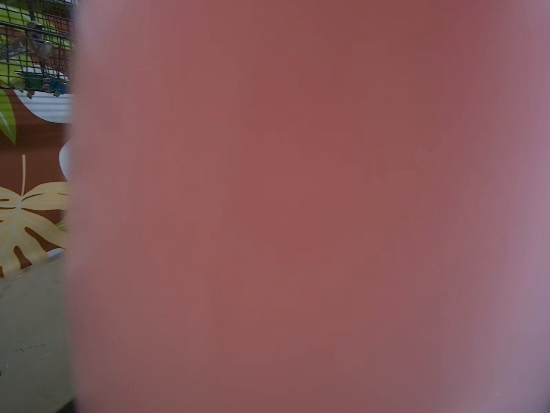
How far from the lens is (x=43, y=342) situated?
27.7 centimetres

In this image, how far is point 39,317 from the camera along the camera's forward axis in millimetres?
302

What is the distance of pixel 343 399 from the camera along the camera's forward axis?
2.74 inches

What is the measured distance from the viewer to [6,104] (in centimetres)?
30.9

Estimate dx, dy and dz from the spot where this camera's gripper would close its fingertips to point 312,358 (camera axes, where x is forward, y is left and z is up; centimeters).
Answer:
(-4.8, -1.2, 2.1)

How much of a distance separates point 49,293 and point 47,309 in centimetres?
3.2

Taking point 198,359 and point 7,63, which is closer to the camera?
point 198,359

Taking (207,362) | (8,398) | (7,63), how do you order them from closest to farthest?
1. (207,362)
2. (7,63)
3. (8,398)

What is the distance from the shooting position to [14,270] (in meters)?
0.37

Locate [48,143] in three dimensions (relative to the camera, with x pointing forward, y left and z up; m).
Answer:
(0.365, 0.379, 0.099)

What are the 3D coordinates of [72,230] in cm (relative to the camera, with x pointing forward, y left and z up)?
(5.8, 5.3, -0.6)

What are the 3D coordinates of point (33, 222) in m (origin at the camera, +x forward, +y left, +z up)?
(0.378, 0.420, -0.026)

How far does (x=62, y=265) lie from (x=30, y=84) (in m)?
0.29

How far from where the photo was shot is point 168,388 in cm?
6.1

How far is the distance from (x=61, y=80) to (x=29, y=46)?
0.04 m

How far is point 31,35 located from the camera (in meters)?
0.20

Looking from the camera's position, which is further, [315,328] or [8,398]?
[8,398]

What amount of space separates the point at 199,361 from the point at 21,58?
33.3cm

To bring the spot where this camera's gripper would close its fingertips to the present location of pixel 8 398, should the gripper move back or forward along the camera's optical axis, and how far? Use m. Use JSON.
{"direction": "forward", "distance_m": 0.133}

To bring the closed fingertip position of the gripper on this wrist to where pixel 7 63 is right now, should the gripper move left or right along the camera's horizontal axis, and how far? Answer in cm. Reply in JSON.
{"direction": "left", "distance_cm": 25.3}

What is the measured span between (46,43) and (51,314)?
0.32 metres

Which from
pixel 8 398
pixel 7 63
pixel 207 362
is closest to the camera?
pixel 207 362

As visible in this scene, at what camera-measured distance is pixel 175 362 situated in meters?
0.05

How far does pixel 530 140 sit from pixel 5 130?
0.53 meters

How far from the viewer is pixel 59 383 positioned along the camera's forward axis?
0.25m

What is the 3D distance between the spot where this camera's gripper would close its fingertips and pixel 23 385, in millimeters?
335

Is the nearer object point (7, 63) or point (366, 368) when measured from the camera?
point (366, 368)
